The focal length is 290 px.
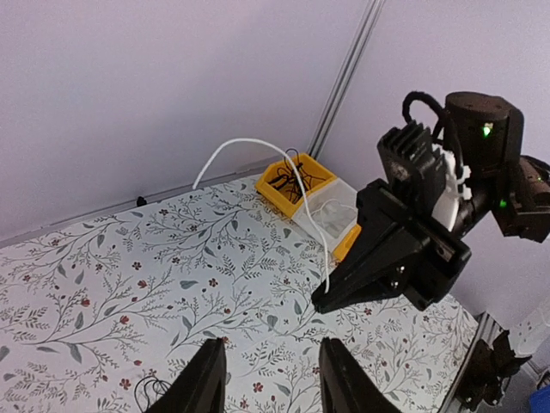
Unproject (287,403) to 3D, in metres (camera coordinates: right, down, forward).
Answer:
(0.023, 0.306, 0.376)

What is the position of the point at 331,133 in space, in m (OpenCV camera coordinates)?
(0.187, -0.217, 0.899)

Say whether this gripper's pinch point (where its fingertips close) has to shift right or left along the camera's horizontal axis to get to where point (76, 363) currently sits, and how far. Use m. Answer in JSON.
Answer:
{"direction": "left", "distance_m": 0.288}

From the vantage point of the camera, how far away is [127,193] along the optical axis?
23.06 inches

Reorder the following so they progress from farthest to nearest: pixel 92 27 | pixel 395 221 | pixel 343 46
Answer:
pixel 343 46 > pixel 92 27 > pixel 395 221

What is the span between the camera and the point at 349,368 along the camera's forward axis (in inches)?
2.80

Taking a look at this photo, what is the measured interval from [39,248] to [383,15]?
3.189 ft

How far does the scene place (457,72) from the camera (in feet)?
1.845

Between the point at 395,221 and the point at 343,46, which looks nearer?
the point at 395,221

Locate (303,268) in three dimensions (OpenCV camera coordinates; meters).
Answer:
(0.065, 0.135, 0.592)

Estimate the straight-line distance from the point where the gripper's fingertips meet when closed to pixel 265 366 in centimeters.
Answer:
38.4

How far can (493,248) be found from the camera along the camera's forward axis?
0.598 meters

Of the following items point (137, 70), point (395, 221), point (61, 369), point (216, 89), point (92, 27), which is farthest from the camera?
point (216, 89)

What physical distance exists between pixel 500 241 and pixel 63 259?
964 millimetres

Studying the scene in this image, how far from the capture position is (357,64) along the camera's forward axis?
75.6 centimetres

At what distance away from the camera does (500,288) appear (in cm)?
59.6

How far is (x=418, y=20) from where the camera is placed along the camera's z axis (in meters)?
0.586

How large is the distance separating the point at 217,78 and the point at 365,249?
48.3 centimetres

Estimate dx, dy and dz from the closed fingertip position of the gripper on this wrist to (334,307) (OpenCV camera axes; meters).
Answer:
(0.045, 0.024, 0.105)

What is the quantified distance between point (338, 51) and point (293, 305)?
64.5 cm

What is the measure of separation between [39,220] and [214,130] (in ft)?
1.410

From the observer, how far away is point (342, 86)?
801 millimetres

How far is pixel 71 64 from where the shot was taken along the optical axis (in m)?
0.342

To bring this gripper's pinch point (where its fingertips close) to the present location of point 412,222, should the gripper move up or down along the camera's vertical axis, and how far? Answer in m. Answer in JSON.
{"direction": "up", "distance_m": 0.038}

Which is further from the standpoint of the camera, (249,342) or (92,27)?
(249,342)

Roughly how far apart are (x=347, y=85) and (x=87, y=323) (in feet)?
2.811

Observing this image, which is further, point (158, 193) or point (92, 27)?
point (158, 193)
